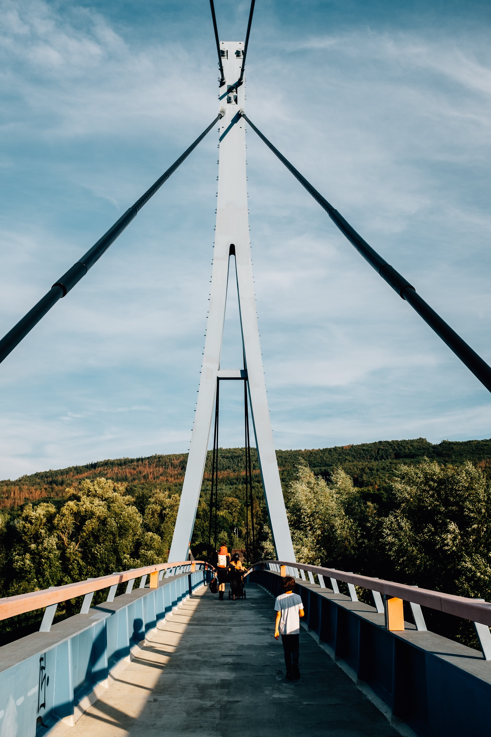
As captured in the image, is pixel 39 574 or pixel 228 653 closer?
pixel 228 653

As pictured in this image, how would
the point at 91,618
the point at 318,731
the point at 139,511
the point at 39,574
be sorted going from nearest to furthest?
the point at 318,731 → the point at 91,618 → the point at 39,574 → the point at 139,511

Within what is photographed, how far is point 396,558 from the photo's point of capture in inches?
1073

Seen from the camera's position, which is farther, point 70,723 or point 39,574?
point 39,574

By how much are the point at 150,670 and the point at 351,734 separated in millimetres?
2400

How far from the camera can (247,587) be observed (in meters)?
21.3

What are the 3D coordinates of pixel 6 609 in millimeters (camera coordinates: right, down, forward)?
(-1168, 1176, 2762)

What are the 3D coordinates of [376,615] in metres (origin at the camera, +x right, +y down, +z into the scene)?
(1.12, 2.10, 4.83)

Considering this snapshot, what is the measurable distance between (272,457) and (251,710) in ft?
37.6

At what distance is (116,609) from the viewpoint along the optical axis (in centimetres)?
533

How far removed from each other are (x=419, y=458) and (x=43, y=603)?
3793cm

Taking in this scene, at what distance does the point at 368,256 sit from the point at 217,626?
630 cm

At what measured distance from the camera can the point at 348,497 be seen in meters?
48.8

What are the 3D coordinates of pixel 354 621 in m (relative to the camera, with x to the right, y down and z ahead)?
(1.01, 2.35, 5.25)

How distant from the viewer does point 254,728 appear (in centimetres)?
377

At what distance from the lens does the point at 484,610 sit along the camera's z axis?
249cm

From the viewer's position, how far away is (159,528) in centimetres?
6469

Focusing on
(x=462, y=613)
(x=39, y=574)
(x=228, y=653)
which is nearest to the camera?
(x=462, y=613)

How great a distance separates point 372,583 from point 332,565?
3926cm

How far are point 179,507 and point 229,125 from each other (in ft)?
39.6

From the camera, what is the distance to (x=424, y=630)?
4.02m

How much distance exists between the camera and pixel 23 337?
3.12 meters
